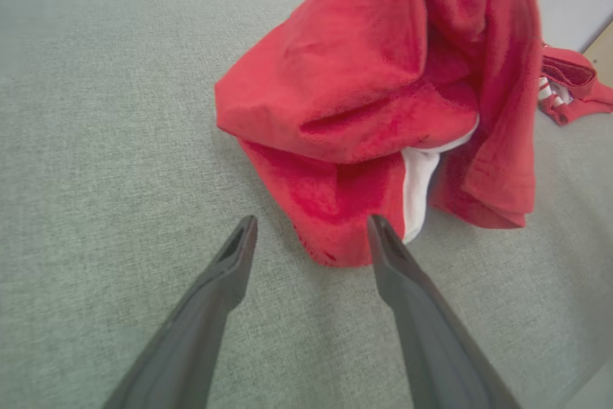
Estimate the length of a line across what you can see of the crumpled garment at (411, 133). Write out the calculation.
Real size ≈ 13.1 cm
Endpoints: (229, 133), (532, 133)
Apparent size = 532 - 229 = 303 px
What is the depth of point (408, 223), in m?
0.130
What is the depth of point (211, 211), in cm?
14.1
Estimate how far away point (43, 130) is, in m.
0.141
